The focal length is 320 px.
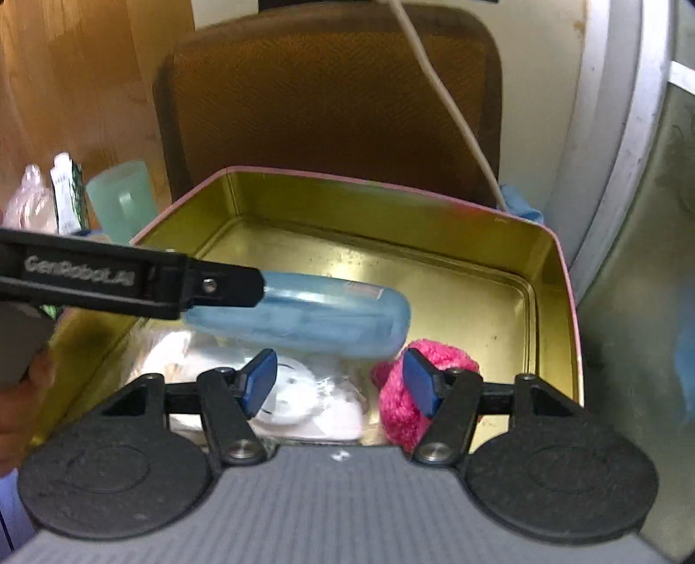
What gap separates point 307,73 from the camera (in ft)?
0.826

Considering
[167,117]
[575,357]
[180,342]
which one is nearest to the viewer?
[575,357]

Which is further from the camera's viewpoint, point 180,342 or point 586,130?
point 586,130

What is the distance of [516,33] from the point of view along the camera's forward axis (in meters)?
0.221

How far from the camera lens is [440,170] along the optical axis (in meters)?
0.310

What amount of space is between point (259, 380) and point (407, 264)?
0.647ft

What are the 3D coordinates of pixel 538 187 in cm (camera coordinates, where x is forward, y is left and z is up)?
(34.2, -23.9, 11.6)

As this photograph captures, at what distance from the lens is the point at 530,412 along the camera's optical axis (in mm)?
66

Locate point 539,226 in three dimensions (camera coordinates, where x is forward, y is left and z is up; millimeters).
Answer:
(214, -146, 42)

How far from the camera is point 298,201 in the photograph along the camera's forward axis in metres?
0.285

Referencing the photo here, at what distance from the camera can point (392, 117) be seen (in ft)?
0.905

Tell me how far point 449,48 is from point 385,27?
60mm

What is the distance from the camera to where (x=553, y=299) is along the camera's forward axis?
0.638 feet

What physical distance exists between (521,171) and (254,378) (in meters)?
0.370

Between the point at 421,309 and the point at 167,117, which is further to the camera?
the point at 167,117

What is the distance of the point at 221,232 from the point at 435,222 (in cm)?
20.4

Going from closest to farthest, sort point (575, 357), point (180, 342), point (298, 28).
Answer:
point (575, 357), point (180, 342), point (298, 28)

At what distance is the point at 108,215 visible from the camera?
28.0 cm

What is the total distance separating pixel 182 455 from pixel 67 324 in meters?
0.184

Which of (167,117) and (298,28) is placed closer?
(298,28)

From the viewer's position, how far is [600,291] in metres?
0.302

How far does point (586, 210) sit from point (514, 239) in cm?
17.3

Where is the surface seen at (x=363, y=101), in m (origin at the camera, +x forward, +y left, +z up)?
(0.268, -0.016, 0.166)
